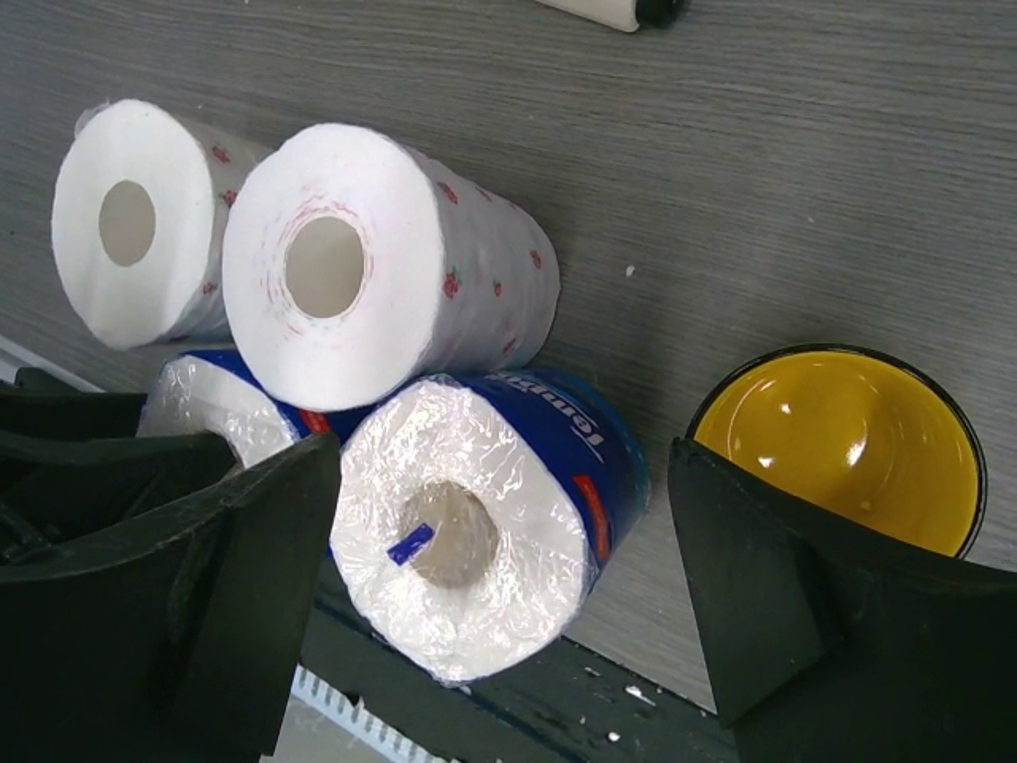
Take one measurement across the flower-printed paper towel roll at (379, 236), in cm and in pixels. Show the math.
True size ≈ 9.3 cm
Edges: (352, 127), (414, 375)
Size in the image = √((414 − 352)² + (375 − 127)²) = 256 px
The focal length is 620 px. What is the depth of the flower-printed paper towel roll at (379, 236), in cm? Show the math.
Depth = focal length × true size / size in the image = 620 × 9.3 / 256 = 22.5 cm
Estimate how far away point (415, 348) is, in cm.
21.8
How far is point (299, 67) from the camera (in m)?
0.375
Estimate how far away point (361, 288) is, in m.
0.226
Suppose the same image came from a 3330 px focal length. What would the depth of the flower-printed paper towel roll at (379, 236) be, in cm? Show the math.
Depth = focal length × true size / size in the image = 3330 × 9.3 / 256 = 121.0 cm
